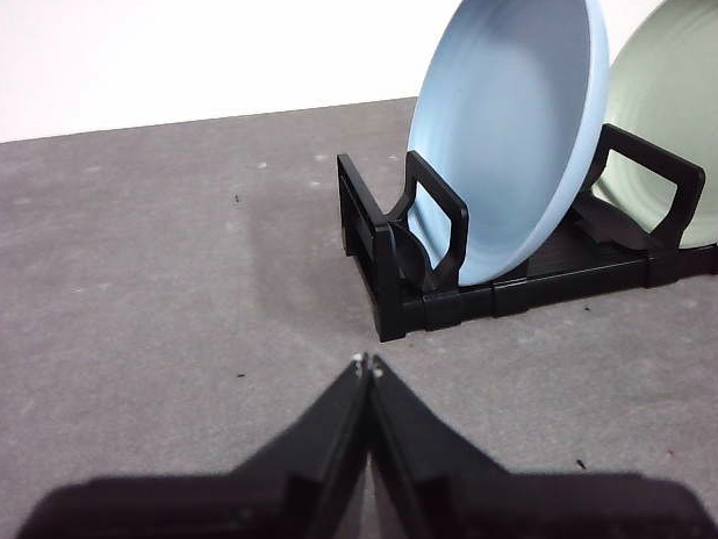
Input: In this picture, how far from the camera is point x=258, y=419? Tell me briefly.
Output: The distance from the camera to point x=258, y=419 is 275 mm.
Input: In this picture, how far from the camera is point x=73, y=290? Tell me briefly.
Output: The distance from the camera to point x=73, y=290 is 386 mm.
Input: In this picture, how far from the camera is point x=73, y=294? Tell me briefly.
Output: The distance from the camera to point x=73, y=294 is 381 mm.
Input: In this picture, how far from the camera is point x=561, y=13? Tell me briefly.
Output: The distance from the camera to point x=561, y=13 is 286 mm.
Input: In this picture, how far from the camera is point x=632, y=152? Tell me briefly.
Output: The distance from the camera to point x=632, y=152 is 380 mm.
